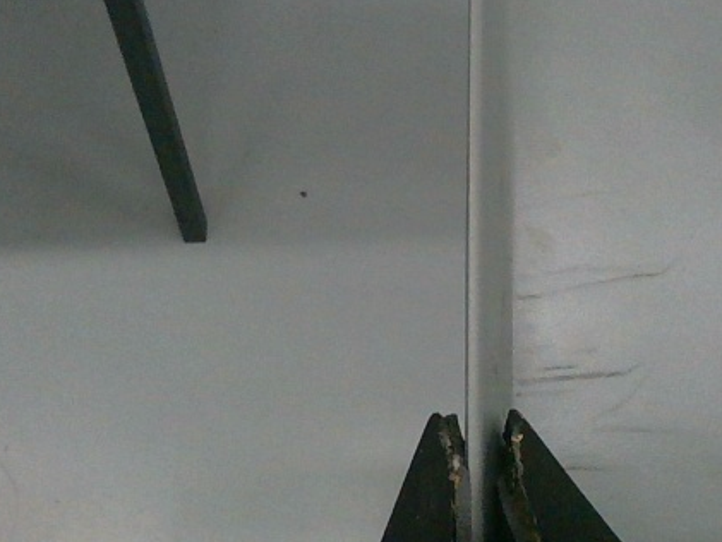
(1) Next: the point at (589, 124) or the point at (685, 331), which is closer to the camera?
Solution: The point at (685, 331).
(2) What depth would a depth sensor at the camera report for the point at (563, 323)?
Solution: About 11.2 cm.
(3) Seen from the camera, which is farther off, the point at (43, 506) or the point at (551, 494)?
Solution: The point at (43, 506).
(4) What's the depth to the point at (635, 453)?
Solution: About 9.9 cm.
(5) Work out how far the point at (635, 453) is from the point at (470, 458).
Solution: About 2.9 cm.
